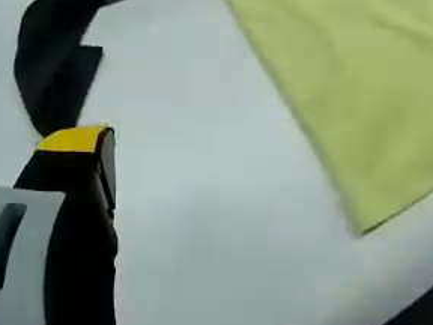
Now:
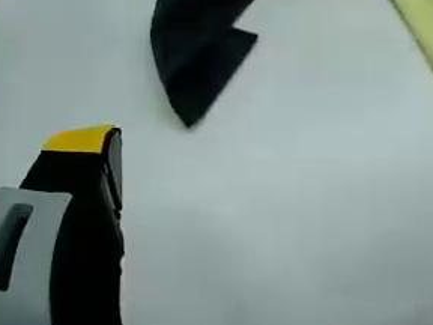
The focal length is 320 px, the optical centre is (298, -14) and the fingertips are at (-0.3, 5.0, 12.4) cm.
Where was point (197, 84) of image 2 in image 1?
[61, 107]
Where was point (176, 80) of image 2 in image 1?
[43, 105]
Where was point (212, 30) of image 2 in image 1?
[63, 50]
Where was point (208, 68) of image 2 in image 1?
[66, 89]
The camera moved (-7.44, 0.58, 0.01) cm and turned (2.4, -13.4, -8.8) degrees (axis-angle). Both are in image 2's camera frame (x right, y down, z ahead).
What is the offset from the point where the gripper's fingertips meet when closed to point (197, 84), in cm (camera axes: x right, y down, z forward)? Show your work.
In image 1: (61, 107)
Lens distortion: too large to triangulate
Depth by eye ≈ 19.3 cm
Right of the camera ≈ -6.6 cm
Down from the camera ≈ 6.4 cm
Offset = (right, down, depth) - fingertips = (-6.6, 6.4, 19.3) - (-0.3, 5.0, 12.4) = (-6.3, 1.4, 6.9) cm
Would closing now pinch that exact spot? no
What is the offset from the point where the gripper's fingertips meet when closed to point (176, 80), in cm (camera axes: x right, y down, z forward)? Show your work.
In image 1: (43, 105)
Lens distortion: too large to triangulate
Depth by eye ≈ 18.6 cm
Right of the camera ≈ -7.7 cm
Down from the camera ≈ 5.9 cm
Offset = (right, down, depth) - fingertips = (-7.7, 5.9, 18.6) - (-0.3, 5.0, 12.4) = (-7.4, 0.9, 6.2) cm
Would closing now pinch that exact spot? no
